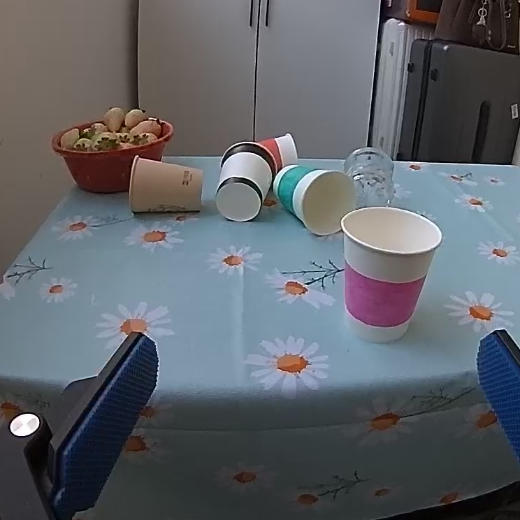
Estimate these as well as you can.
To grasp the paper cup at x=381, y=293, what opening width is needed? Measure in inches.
2.4
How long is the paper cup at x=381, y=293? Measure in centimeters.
10.7
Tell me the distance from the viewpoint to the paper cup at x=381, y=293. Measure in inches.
12.1
